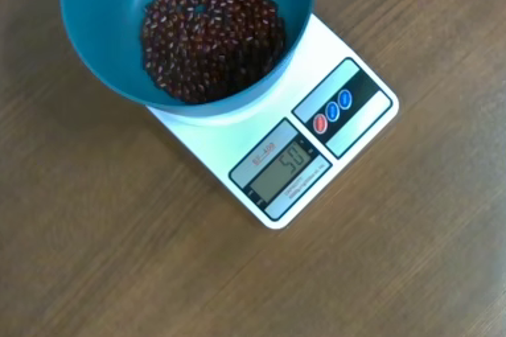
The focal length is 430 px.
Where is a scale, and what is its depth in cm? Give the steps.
Pixel: (274, 147)
Endpoints: (212, 173), (343, 42)
Apparent size = √((343 − 212)² + (173 − 42)²) = 185 px
Physical size ≈ 15.3 cm
Distance = focal length × physical size / apparent size = 430 × 15.3 / 185 = 35.6 cm
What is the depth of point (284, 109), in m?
0.351
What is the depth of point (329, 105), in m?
0.353
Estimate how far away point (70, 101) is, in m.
0.380
